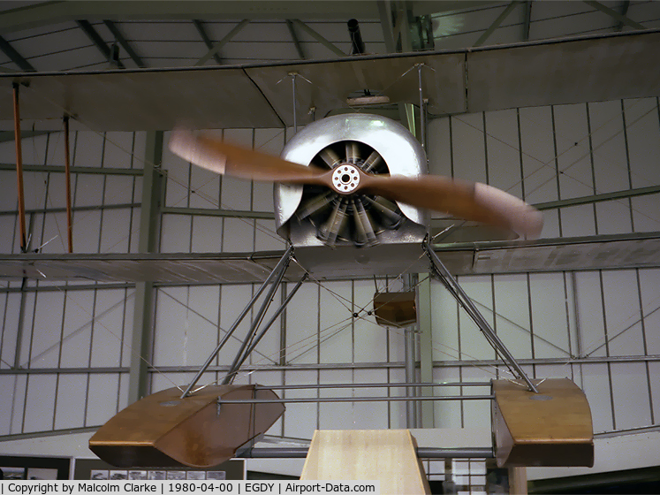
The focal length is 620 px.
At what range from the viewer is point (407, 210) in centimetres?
504

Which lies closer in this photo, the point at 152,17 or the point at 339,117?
the point at 339,117

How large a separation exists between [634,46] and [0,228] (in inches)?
674

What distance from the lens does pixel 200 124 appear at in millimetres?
7248

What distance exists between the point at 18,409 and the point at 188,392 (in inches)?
542

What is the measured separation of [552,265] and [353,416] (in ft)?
30.3

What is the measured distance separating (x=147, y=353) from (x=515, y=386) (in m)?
12.7

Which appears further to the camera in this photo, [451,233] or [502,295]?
[502,295]

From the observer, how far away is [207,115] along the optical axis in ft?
23.2

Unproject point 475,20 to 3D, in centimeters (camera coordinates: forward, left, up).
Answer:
(1322, -310, 482)

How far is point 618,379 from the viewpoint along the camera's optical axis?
13695 millimetres

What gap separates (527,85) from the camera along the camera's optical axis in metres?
6.30

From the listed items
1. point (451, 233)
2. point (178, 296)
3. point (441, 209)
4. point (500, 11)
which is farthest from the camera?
point (178, 296)

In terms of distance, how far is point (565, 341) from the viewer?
1422cm

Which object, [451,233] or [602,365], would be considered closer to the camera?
[451,233]

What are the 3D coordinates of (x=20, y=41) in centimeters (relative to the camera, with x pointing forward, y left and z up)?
(1402, 700, 465)

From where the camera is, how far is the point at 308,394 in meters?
15.2

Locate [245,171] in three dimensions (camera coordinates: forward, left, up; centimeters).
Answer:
(513, 70, 63)

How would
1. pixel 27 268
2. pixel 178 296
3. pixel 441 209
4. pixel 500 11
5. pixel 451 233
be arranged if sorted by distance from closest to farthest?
1. pixel 441 209
2. pixel 27 268
3. pixel 451 233
4. pixel 500 11
5. pixel 178 296

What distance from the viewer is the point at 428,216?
5191mm

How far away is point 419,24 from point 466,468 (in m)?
10.3

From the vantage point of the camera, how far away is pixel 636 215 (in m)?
13.9

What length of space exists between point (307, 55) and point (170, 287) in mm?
6934
